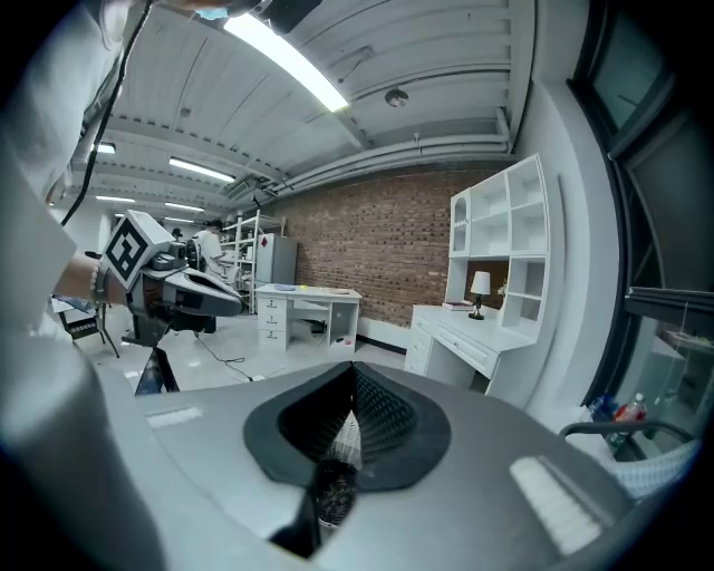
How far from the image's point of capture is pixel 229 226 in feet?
11.29

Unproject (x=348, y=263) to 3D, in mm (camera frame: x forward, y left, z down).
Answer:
(2439, 120, -188)

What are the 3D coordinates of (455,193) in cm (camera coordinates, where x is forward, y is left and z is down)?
(167.2, -114.1, -96.1)

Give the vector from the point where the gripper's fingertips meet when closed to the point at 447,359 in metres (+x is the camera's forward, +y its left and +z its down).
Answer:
(1.101, -0.755, 0.631)

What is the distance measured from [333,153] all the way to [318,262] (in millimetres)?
1759

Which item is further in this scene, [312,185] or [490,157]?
[312,185]

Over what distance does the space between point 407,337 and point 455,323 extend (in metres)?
1.03

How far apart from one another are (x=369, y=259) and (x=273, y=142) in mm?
2229

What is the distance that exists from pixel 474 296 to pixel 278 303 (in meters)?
2.09

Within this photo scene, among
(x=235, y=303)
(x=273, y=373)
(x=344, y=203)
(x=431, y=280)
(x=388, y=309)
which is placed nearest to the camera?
(x=235, y=303)

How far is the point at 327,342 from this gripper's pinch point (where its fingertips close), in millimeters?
2016

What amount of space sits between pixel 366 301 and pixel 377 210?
1.26 m

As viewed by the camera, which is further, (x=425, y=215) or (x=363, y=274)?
(x=363, y=274)

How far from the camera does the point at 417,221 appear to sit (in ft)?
6.29

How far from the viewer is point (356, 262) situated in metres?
2.37

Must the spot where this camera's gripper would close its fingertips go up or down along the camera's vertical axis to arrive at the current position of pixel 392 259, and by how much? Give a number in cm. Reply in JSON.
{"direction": "up", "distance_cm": 27.4}

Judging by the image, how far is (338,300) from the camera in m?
1.79

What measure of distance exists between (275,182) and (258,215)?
2.558ft

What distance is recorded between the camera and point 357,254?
7.748 ft

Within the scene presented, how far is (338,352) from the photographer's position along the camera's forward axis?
1.90m

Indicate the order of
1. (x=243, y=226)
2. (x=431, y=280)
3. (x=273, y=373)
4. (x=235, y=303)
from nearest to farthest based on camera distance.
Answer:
(x=235, y=303) < (x=273, y=373) < (x=431, y=280) < (x=243, y=226)

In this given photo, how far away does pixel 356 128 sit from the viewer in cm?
166.0

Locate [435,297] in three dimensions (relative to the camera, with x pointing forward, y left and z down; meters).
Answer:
(1.834, -0.909, 0.238)

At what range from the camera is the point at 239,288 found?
117.78 inches

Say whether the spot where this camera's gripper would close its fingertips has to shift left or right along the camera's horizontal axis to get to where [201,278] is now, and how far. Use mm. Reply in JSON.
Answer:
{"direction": "left", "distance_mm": 227}

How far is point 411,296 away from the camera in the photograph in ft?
6.52

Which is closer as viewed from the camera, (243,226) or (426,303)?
(426,303)
